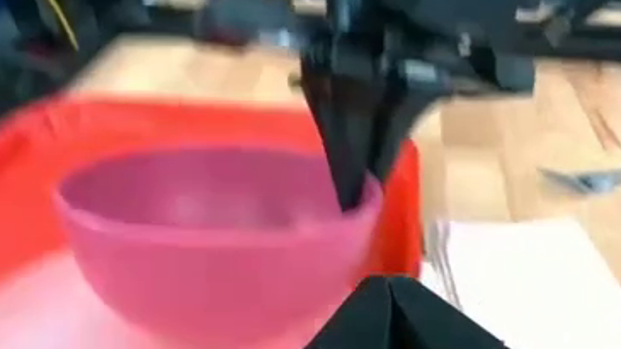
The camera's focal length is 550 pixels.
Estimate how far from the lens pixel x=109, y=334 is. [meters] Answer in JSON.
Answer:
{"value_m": 0.313}
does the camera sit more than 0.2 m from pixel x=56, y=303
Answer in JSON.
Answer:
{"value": true}
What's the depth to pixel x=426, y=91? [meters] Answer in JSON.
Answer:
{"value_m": 0.286}
